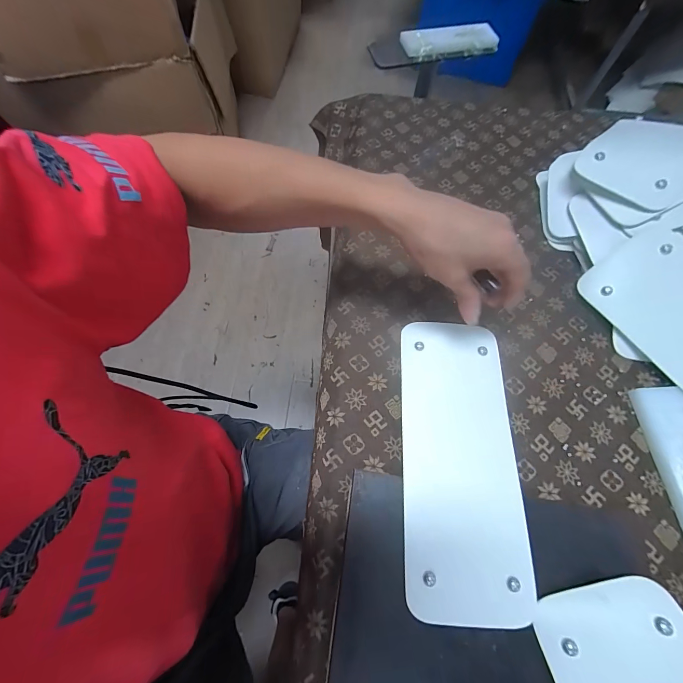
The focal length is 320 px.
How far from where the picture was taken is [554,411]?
37.3cm

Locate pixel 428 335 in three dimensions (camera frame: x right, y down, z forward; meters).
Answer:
(0.109, -0.007, 0.402)

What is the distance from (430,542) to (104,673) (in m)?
0.264

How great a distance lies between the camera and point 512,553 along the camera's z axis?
310 mm

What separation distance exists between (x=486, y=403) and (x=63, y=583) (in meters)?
0.383

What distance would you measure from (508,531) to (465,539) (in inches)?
1.79

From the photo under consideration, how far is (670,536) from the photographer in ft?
1.074

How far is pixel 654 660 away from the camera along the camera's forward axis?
0.862 ft

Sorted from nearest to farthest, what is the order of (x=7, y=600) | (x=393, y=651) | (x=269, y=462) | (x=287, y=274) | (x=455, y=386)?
(x=7, y=600)
(x=393, y=651)
(x=455, y=386)
(x=269, y=462)
(x=287, y=274)

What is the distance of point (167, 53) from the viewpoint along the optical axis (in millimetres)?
902

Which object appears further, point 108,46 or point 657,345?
point 108,46

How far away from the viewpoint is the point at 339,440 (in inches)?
14.04

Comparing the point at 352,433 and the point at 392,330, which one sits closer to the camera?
the point at 352,433

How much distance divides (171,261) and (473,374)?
1.113ft

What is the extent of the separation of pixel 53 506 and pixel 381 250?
1.342ft

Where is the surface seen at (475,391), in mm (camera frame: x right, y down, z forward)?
(158, 59, 381)

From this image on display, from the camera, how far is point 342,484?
34.1 centimetres

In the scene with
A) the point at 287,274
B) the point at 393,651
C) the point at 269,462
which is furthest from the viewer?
the point at 287,274

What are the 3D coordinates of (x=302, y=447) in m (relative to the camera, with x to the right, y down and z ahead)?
(-0.058, 0.157, 0.481)

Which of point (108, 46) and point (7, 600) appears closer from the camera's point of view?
point (7, 600)

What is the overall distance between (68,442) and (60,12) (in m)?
1.151

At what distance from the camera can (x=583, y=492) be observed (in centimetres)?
34.2

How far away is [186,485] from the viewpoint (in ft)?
0.987
